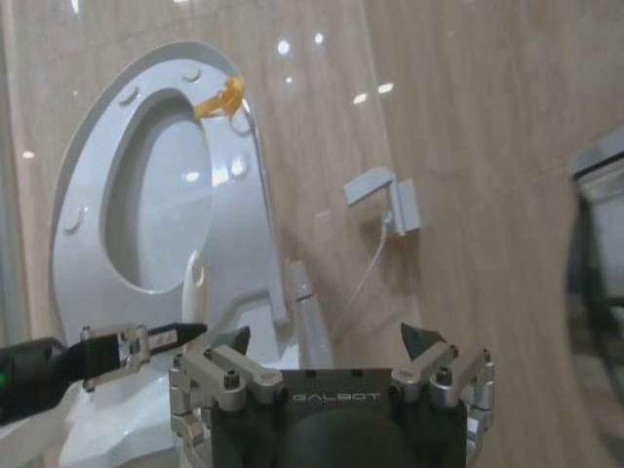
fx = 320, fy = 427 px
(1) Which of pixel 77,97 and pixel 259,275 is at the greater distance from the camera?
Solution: Pixel 77,97
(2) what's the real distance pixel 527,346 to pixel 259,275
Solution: 355 mm
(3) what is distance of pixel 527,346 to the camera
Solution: 347 mm
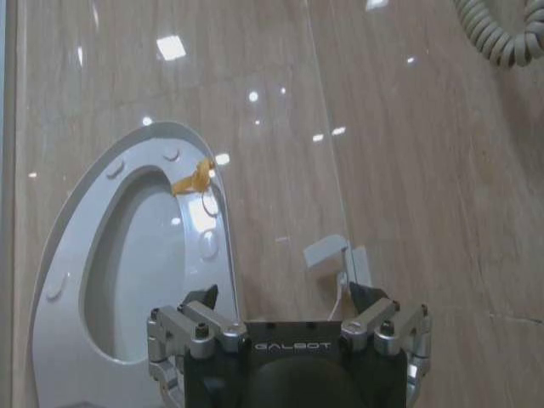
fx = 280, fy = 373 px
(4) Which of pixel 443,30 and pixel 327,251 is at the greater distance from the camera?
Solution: Pixel 327,251
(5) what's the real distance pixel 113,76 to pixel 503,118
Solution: 1091 mm
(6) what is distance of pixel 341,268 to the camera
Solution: 778 mm
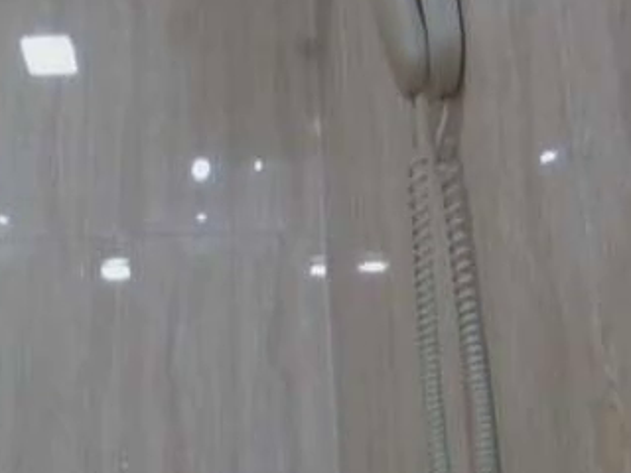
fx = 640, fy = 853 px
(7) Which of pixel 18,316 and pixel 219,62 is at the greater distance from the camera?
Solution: Pixel 219,62
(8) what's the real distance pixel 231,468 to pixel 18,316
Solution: 298 mm
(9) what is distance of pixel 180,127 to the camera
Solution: 836 mm
